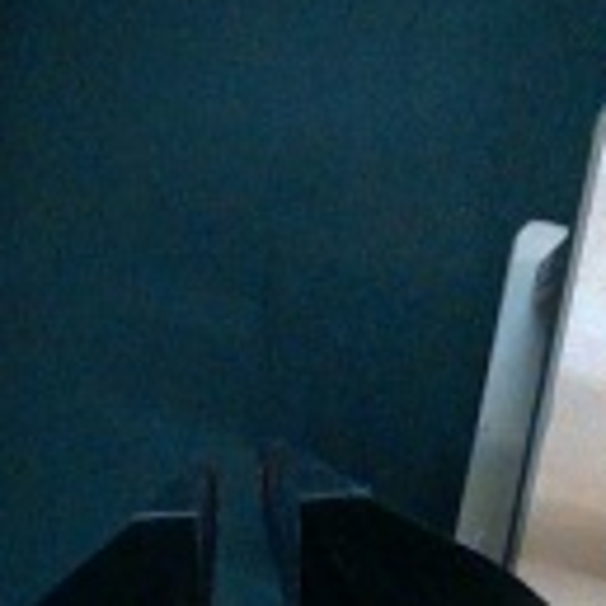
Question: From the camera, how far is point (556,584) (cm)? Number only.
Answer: 10.9

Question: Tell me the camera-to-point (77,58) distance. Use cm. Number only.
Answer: 23.7

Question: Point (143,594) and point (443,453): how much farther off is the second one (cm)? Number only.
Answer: 12.4

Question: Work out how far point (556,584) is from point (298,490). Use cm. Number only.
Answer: 4.1

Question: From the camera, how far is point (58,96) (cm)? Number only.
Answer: 23.8

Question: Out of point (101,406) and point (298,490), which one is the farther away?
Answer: point (101,406)

